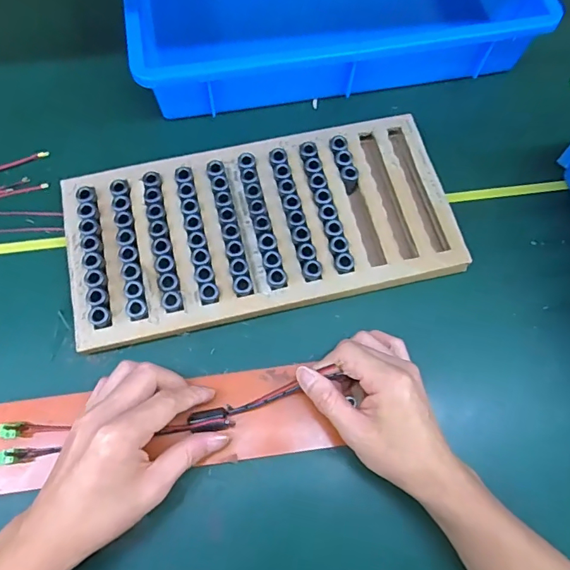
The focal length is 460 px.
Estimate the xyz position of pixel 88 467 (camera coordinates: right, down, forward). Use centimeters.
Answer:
(-13.0, 12.1, 30.7)

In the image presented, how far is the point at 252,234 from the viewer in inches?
17.22

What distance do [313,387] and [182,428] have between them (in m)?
0.111

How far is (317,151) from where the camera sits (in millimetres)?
458

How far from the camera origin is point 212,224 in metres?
0.437

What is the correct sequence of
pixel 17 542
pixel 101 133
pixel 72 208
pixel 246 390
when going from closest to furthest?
pixel 17 542, pixel 246 390, pixel 72 208, pixel 101 133

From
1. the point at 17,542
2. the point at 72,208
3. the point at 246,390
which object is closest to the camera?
the point at 17,542

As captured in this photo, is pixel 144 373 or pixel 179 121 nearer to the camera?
pixel 144 373

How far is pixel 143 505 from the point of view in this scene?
12.76 inches

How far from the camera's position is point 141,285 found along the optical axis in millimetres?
410

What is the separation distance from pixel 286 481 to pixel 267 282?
171 millimetres

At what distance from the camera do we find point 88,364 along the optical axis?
415mm

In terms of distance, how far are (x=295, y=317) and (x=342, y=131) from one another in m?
0.200

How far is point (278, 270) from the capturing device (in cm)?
41.5

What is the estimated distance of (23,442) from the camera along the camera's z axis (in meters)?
0.381

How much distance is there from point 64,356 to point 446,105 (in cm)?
47.7

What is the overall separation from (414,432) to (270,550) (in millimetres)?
156

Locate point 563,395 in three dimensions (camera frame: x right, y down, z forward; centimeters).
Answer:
(25.0, 10.0, 41.6)

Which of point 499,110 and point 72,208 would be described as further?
point 499,110

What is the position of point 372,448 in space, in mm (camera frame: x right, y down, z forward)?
(64, 120, 337)

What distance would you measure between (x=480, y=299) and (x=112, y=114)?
1.423 ft

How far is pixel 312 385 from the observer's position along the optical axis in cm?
36.1
